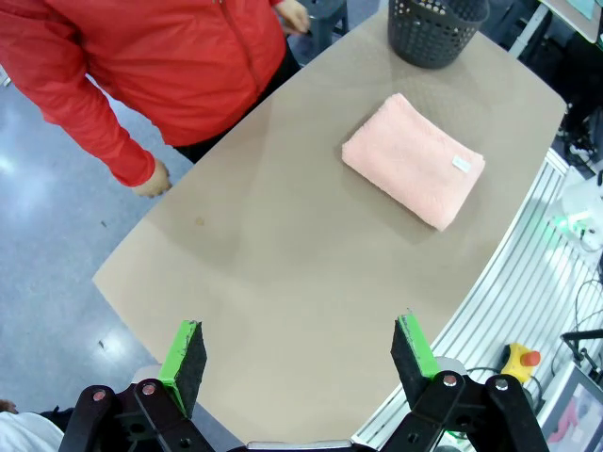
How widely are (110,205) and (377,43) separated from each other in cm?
151.2

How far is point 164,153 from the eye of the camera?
5.549 feet

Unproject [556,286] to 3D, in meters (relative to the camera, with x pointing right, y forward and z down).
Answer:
(0.703, 0.747, 0.153)

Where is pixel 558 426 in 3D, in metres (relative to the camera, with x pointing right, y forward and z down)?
(0.657, 0.585, 0.497)

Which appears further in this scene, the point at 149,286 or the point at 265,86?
the point at 265,86

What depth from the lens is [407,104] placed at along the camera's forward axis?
65.4 cm

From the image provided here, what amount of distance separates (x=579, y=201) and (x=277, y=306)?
0.854 meters

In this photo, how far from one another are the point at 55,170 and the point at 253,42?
1.794 metres

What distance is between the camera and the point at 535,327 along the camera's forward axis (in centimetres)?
72.4

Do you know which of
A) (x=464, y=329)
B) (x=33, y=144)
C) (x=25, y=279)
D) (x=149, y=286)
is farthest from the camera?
(x=33, y=144)

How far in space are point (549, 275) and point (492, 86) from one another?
535 millimetres

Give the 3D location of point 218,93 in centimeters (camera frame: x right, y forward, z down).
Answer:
(-16.7, 64.0, -27.8)

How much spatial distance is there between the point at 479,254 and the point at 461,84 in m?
0.439

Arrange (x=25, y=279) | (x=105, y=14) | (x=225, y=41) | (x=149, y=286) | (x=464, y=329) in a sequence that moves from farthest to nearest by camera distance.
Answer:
(x=25, y=279) > (x=464, y=329) > (x=149, y=286) > (x=225, y=41) > (x=105, y=14)

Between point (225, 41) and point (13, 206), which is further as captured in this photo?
point (13, 206)

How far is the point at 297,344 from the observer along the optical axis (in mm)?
600

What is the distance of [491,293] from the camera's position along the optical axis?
0.752 meters

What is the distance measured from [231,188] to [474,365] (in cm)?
69.4

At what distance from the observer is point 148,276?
634 mm

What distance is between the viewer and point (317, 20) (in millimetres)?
1404

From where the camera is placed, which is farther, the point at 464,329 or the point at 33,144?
the point at 33,144

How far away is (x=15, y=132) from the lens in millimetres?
1785

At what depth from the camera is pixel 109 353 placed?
1.431m
